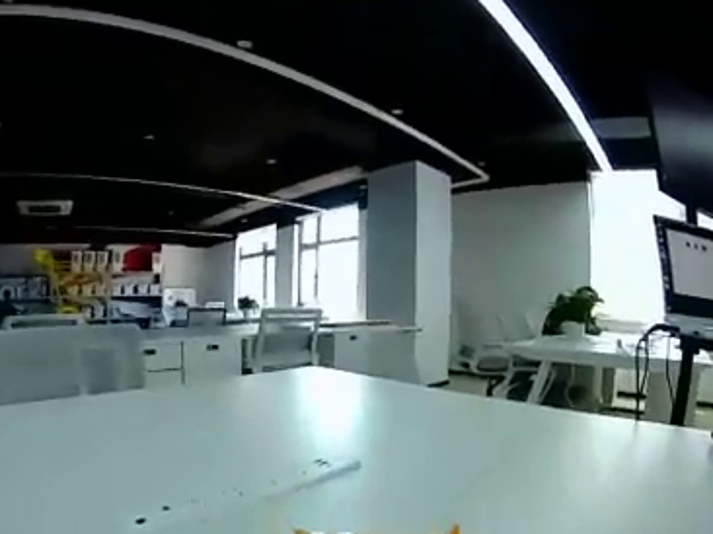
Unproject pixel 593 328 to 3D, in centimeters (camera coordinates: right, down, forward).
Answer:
(175.5, 38.4, 267.7)

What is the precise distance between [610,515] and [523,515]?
9.0cm

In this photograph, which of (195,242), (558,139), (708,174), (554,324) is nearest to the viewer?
(708,174)

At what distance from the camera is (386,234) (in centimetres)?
448.2

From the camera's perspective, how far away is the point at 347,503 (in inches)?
13.39

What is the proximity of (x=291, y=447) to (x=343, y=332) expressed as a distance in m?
2.514

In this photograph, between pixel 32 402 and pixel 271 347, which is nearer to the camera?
pixel 32 402

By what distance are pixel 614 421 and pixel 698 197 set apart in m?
0.486

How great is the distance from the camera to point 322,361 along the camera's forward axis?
9.474 ft

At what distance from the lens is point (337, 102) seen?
3.461m

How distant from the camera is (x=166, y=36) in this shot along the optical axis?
2199 mm

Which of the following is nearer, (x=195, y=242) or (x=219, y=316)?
(x=219, y=316)

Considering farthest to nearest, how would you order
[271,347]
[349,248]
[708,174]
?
[349,248], [271,347], [708,174]

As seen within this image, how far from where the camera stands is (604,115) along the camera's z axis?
307.9cm

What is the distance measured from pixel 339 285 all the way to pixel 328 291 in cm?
20.2

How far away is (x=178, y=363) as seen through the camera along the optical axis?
210.7 cm

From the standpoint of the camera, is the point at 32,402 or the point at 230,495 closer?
the point at 230,495

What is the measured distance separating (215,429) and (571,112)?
11.049 feet

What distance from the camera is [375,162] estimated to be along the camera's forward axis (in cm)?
468.7

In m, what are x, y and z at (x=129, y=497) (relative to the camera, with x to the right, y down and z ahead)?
(-0.231, 0.212, 0.314)

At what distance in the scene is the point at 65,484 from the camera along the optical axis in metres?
0.317

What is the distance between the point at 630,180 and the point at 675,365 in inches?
121.80

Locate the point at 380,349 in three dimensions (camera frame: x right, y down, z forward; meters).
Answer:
(0.200, 0.681, 3.346)
